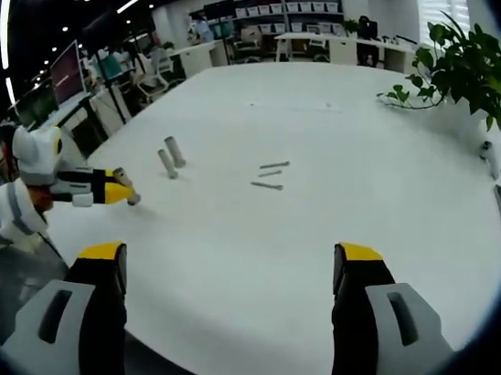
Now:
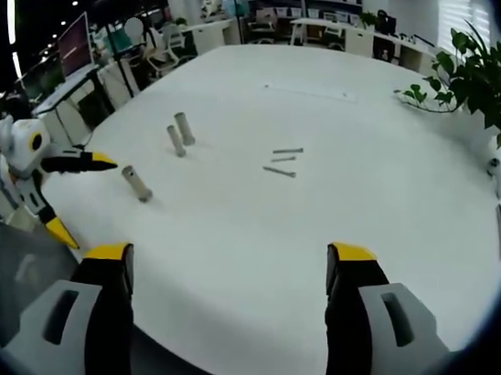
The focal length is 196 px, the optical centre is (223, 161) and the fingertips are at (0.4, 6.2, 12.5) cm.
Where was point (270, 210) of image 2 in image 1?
[259, 222]
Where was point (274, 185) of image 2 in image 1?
[263, 198]
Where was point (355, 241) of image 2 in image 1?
[358, 242]
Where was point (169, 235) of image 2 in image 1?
[164, 251]
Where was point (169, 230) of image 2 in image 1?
[164, 246]
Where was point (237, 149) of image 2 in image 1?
[225, 167]
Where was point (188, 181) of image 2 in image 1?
[181, 200]
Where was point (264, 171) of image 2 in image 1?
[252, 187]
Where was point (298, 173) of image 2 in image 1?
[285, 186]
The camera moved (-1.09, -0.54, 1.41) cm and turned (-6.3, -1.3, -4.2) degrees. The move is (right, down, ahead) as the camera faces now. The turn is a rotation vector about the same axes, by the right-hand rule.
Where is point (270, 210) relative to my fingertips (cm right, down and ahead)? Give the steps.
In image 1: (259, 222)
Lens distortion: small
Without the rotation = (259, 222) rotated by (6.3, 1.3, 4.2) degrees = (259, 202)
Parallax in x = 259 − 270 = -11 px
Pixels from centre = 259 − 223 = 36 px
Depth = (focal length × move right − pixels from centre × move ahead) / parallax = (196 × (-1.09) − 36 × 1.41) / (-11) = (-213.64 − 50.76) / (-11) = -264.4 / (-11) = 24.0 cm
Right of the camera ≈ 5.9 cm
Down from the camera ≈ 6.3 cm
From the fingertips = (right, down, depth) − fingertips = (5.9, 6.3, 24.0) − (0.4, 6.2, 12.5) = (5.5, 0.1, 11.5) cm
Between the fingers? no
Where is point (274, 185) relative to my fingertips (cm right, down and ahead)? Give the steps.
In image 1: (263, 198)
Lens distortion: small
Without the rotation = (263, 198) rotated by (6.3, 1.3, 4.2) degrees = (265, 179)
Parallax in x = 265 − 274 = -9 px, too small to triangulate
Depth by eye ≈ 27.5 cm
Right of the camera = (x − centre x) × depth / focal length = (274 − 223) × 27.5 / 196 = 7.2 cm
Down from the camera = (y − centre y) × depth / focal length = (185 − 161) × 27.5 / 196 = 3.4 cm
From the fingertips = (right, down, depth) − fingertips = (7.2, 3.4, 27.5) − (0.4, 6.2, 12.5) = (6.8, -2.8, 15.0) cm
Between the fingers? no
